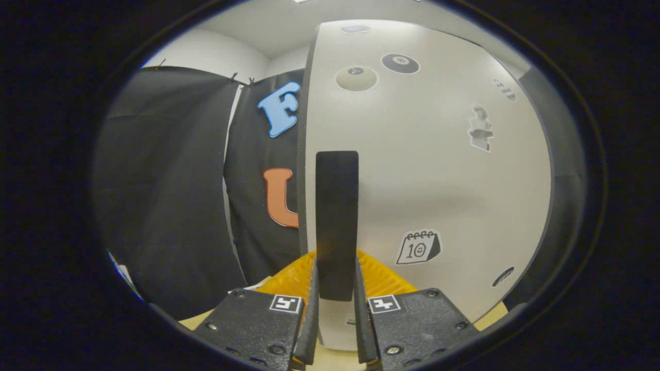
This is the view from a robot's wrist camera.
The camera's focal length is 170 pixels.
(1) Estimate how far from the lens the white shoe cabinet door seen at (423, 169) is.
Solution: 159 millimeters
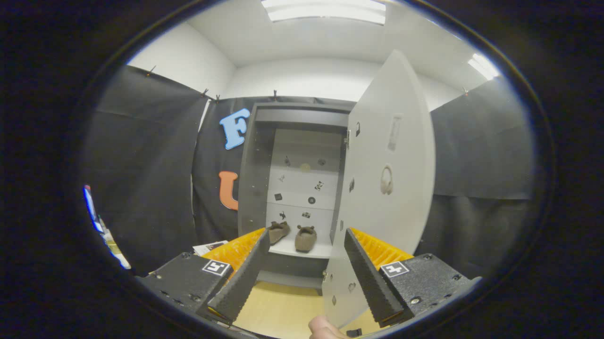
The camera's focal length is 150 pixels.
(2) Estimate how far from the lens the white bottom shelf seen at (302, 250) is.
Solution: 539 millimeters
